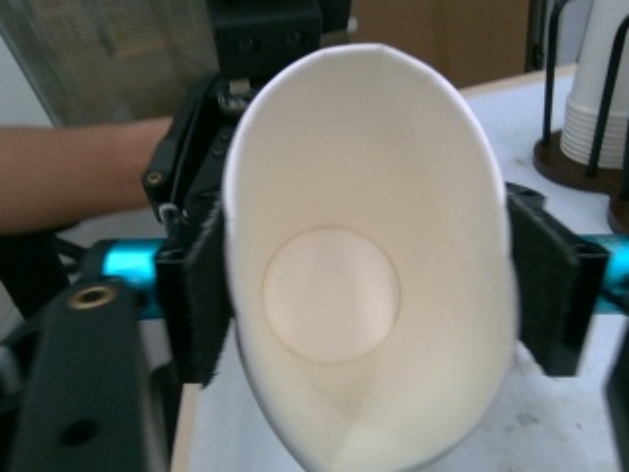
Question: Between pixel (205, 120) and pixel (191, 290), which is nearer the lens?
Answer: pixel (191, 290)

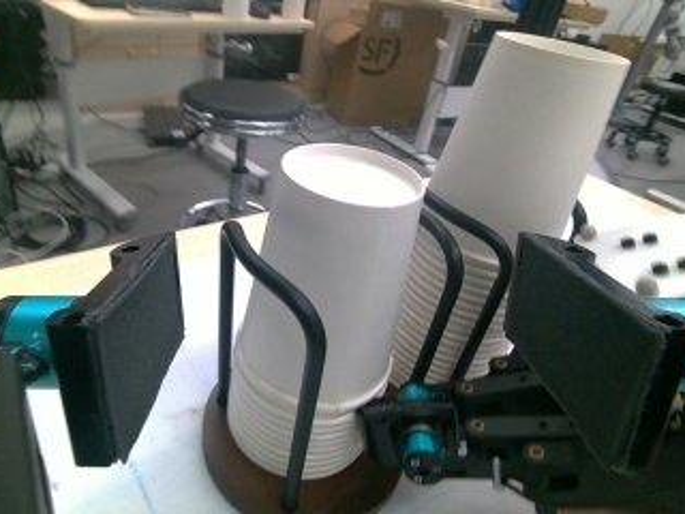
Question: Between pixel (202, 146) and pixel (574, 467), which is nearer the lens?
Answer: pixel (574, 467)

